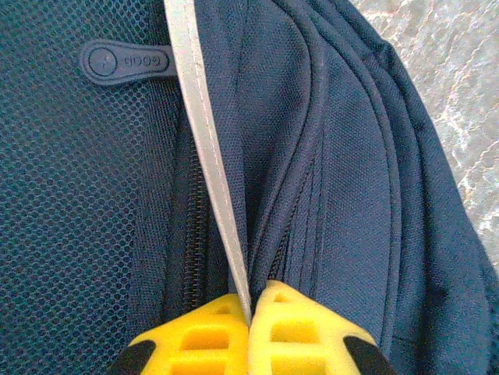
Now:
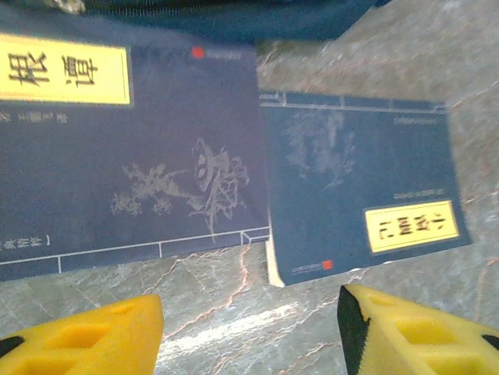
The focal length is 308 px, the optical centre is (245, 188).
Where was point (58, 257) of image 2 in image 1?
out of view
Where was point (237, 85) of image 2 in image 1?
out of view
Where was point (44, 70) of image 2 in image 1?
out of view
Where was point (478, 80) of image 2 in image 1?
out of view
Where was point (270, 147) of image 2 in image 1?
out of view
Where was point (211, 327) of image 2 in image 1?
out of view
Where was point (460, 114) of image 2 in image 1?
out of view
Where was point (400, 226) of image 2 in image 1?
out of view
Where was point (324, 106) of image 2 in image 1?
out of view
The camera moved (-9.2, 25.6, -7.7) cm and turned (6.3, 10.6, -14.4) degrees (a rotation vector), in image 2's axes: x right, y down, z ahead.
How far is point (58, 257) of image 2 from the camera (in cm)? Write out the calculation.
In image 1: out of view, so can't triangulate
Depth by eye ≈ 15.2 cm
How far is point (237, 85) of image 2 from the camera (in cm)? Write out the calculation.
In image 1: out of view, so can't triangulate
Depth by eye ≈ 19.1 cm
